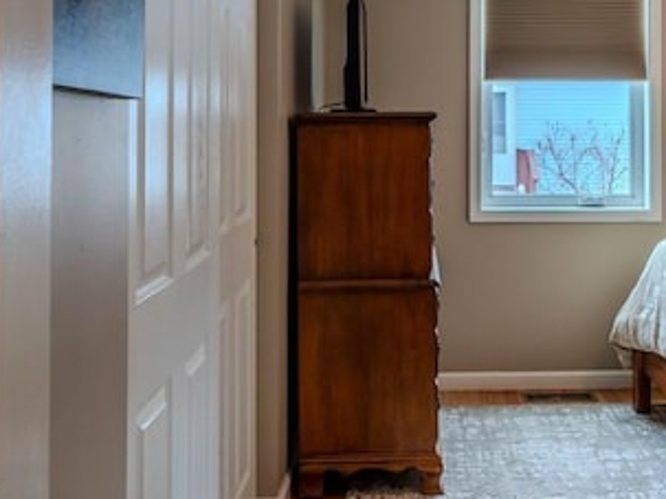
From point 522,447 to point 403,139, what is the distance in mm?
1464

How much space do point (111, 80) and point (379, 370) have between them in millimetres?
1929

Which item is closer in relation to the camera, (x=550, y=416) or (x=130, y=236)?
(x=130, y=236)

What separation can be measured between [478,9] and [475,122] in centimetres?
60

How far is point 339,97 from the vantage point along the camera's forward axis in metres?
4.09

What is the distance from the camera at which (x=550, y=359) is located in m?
4.14

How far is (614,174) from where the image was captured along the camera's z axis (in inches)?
160

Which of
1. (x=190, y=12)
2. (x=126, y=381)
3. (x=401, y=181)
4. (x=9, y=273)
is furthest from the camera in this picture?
(x=401, y=181)

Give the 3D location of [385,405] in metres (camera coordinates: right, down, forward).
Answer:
(0.20, 0.57, 2.92)

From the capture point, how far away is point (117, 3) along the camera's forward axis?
1175 mm

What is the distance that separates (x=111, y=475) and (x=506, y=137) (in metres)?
3.25

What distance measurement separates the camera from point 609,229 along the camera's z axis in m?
4.03

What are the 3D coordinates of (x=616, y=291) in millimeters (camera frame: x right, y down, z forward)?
(1533, 229, 4065)

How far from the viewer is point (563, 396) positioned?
3.99 meters

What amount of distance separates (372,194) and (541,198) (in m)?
1.62

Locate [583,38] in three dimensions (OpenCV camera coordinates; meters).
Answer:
(1.34, -1.13, 3.94)

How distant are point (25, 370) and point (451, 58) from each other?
3586 millimetres

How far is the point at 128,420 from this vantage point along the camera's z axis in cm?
139

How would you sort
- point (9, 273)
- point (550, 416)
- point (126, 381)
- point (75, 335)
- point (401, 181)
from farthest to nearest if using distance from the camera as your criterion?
point (550, 416) → point (401, 181) → point (126, 381) → point (75, 335) → point (9, 273)

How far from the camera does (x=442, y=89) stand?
160 inches

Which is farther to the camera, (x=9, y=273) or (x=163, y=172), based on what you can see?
(x=163, y=172)

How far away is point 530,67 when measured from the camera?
3.98m

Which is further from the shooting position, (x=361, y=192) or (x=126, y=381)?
(x=361, y=192)
